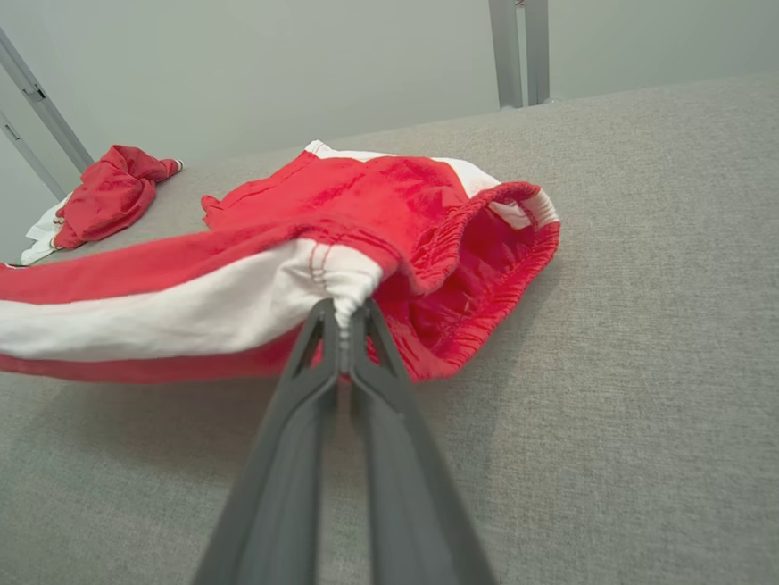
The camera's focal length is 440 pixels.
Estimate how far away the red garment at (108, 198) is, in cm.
53.0
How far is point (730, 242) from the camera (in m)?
0.22
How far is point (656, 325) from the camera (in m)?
0.20
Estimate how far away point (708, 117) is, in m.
0.31
